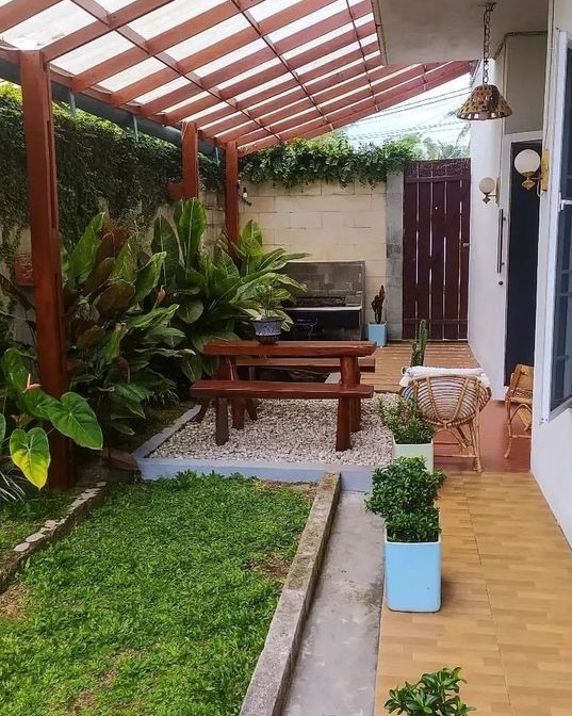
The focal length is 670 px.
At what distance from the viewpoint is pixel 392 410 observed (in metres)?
4.47

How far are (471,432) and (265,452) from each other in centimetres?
145

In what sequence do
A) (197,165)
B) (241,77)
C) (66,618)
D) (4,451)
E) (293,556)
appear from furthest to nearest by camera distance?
1. (197,165)
2. (241,77)
3. (4,451)
4. (293,556)
5. (66,618)

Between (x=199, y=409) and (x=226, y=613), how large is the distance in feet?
10.7

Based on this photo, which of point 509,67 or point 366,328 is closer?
point 509,67

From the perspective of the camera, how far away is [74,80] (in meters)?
4.79

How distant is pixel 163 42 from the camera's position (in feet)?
15.2

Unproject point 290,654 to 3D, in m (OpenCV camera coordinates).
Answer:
(0.02, 1.10, 2.51)

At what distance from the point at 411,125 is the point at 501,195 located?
9232 millimetres

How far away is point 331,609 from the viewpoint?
9.75 ft

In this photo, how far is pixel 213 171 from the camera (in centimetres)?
897

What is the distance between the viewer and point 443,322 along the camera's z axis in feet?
33.9

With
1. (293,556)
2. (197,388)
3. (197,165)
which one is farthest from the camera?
(197,165)

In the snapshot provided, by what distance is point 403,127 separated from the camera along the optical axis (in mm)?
14124

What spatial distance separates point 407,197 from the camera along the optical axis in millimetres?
10106

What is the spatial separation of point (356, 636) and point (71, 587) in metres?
1.35

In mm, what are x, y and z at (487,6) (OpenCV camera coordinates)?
(1470, -2564, 4902)

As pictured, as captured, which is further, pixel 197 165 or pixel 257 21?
pixel 197 165

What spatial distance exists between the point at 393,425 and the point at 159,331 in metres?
1.81

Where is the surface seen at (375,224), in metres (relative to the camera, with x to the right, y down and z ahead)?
(1.36, -2.03, 10.23)

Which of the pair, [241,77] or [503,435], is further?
[241,77]

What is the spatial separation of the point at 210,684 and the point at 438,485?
4.14 ft

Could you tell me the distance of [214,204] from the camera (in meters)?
9.17
